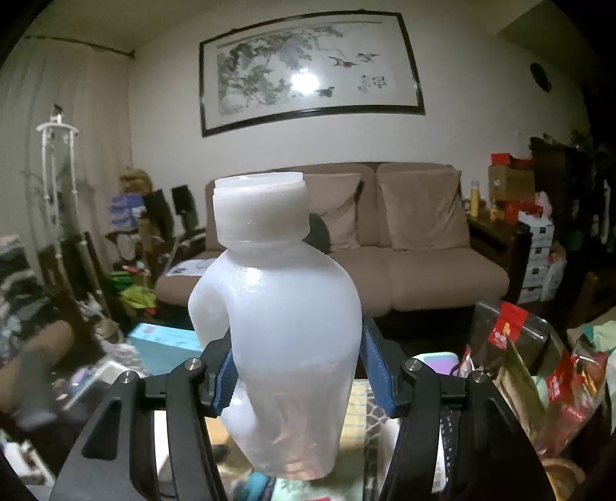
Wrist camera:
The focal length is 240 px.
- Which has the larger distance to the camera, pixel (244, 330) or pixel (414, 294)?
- Pixel (414, 294).
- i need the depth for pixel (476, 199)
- 134 centimetres.
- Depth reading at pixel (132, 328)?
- 134 centimetres.
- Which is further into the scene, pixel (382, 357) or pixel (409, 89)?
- Pixel (409, 89).
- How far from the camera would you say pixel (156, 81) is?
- 145 centimetres.
